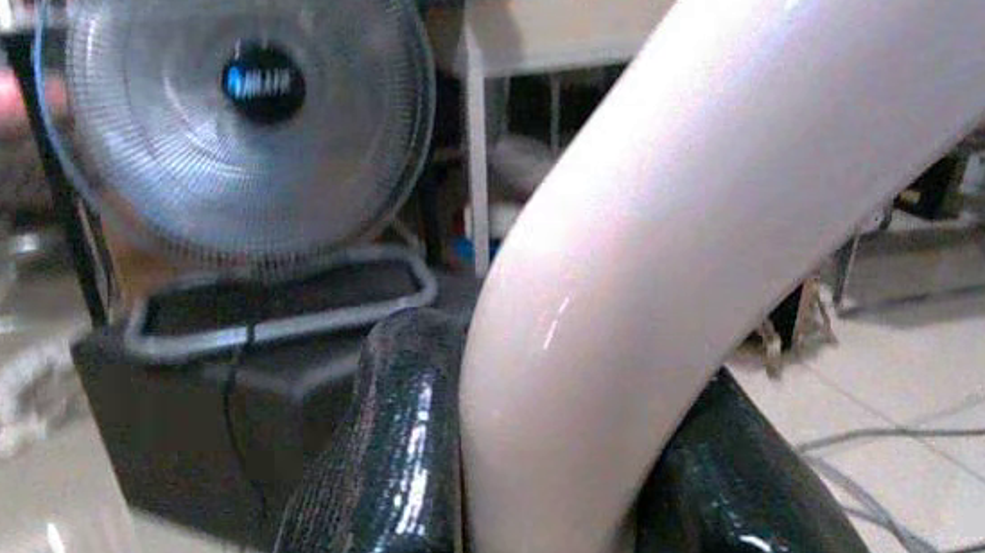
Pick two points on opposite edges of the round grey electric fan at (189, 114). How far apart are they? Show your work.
Real size ≈ 44.0 cm
Endpoints: (51, 137), (434, 76)
Size in the image = √((434 − 51)² + (137 − 76)²) = 388 px
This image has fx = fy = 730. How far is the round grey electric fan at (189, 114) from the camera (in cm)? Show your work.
Distance from the camera = focal length × real size ÷ size in the image = 730 × 44.0 ÷ 388 = 82.8 cm
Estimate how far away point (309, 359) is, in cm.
85.6
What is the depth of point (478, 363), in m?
0.069
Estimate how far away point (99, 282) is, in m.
1.101
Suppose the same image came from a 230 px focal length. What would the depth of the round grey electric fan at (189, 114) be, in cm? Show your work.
Distance from the camera = focal length × real size ÷ size in the image = 230 × 44.0 ÷ 388 = 26.1 cm
